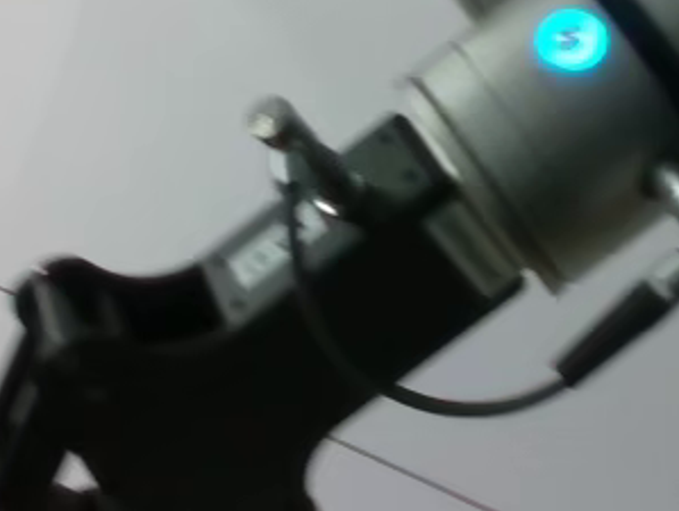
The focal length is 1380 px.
Say how far the spot at pixel (496, 364) is from the spot at pixel (48, 450). In millimeters, please. Number only.
361

Of the spot at pixel (591, 387) and the spot at pixel (148, 423), is the latter farther from the camera?
No.

How far does the spot at pixel (496, 364) lie from the point of view of this shot in millimeters? Number only.
652

Report the point-to-point distance between the spot at pixel (148, 266) and the spot at pixel (148, 423). In millimeters, please. Number only.
418

Tell me: the spot at pixel (148, 266) or the spot at pixel (48, 450), which is nearer the camera?
spot at pixel (48, 450)

Determine the additional camera distance of the spot at pixel (187, 144) over the spot at pixel (112, 421). In millimeters, please. Number only.
483

